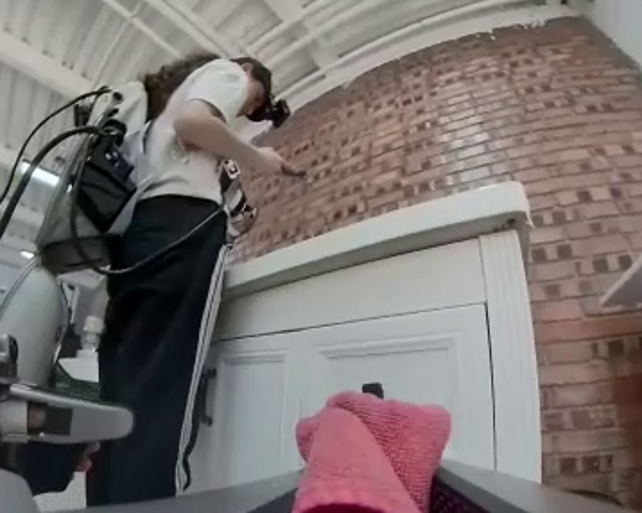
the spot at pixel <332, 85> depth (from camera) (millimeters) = 1876
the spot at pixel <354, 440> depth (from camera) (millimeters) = 73
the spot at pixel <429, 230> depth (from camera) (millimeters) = 349
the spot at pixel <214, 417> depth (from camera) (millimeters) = 533
